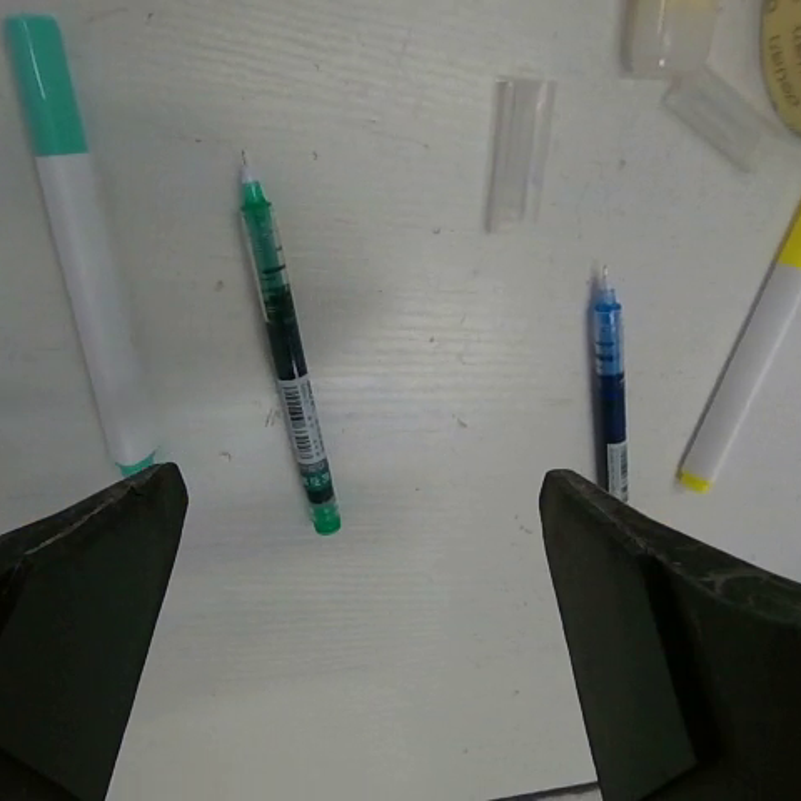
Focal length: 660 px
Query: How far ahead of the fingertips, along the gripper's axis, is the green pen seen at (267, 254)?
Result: About 6.8 centimetres
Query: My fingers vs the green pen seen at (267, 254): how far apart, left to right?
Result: Left: 2.7 centimetres
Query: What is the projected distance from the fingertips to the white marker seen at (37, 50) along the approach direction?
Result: About 7.8 centimetres
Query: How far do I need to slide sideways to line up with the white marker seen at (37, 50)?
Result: Left: 7.6 centimetres
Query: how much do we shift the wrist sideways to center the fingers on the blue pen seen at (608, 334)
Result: Right: 8.2 centimetres
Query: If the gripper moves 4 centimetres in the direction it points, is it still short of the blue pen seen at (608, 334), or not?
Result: Yes
